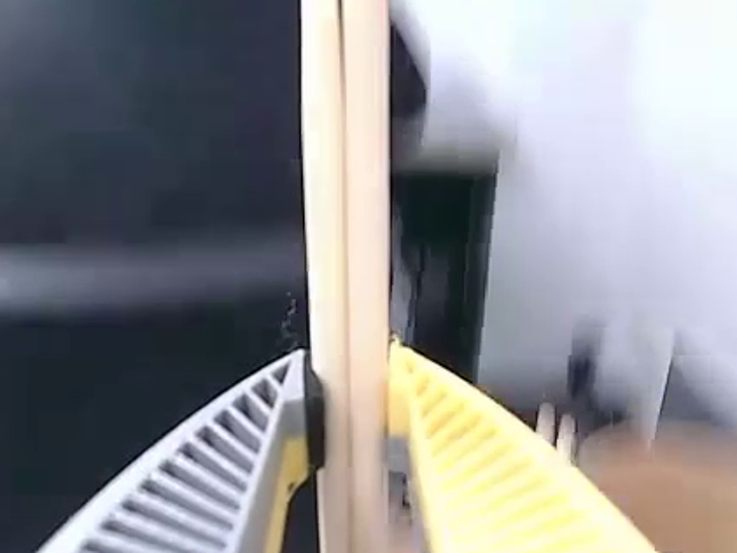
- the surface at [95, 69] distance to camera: 0.55 m.
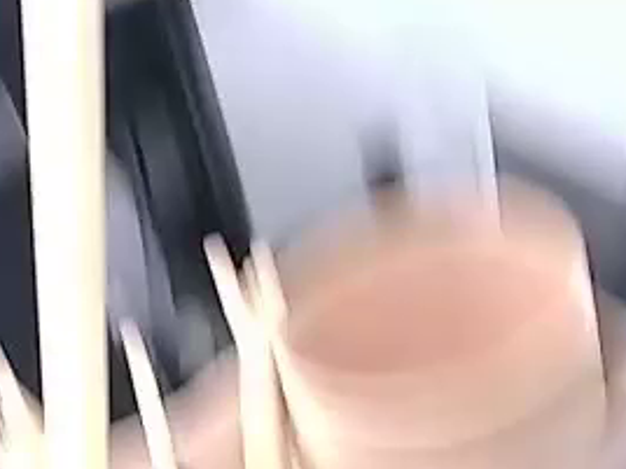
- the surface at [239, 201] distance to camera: 1.74 m.
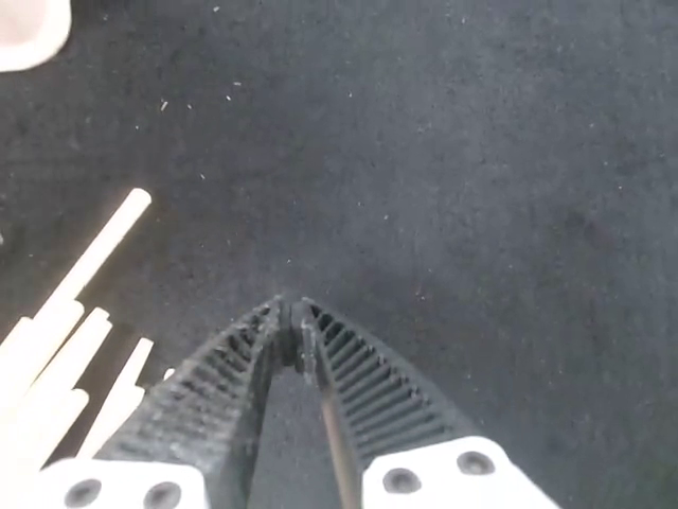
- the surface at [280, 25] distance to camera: 0.17 m.
